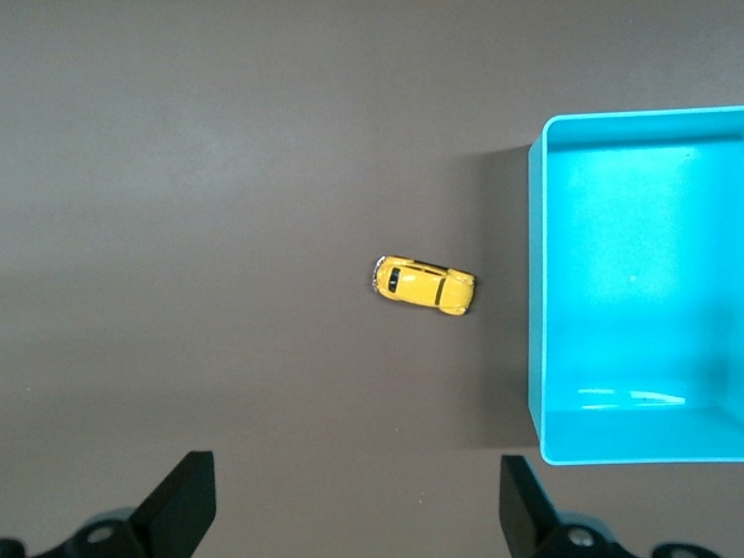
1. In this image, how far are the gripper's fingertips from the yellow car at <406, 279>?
~35.1 centimetres
